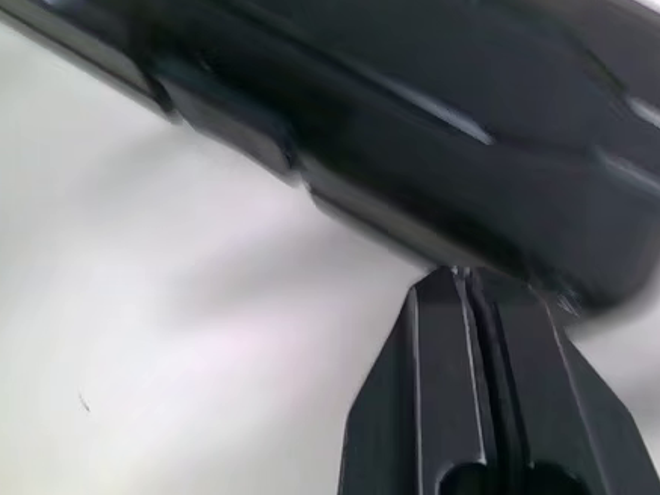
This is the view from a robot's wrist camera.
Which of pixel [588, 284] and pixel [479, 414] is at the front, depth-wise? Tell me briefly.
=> Pixel [479, 414], by the look of it.
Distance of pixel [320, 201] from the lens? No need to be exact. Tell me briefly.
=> Roughly 139 mm.
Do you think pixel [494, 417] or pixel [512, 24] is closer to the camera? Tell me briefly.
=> That would be pixel [494, 417].
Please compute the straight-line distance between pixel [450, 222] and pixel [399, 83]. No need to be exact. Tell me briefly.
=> Around 26 mm.
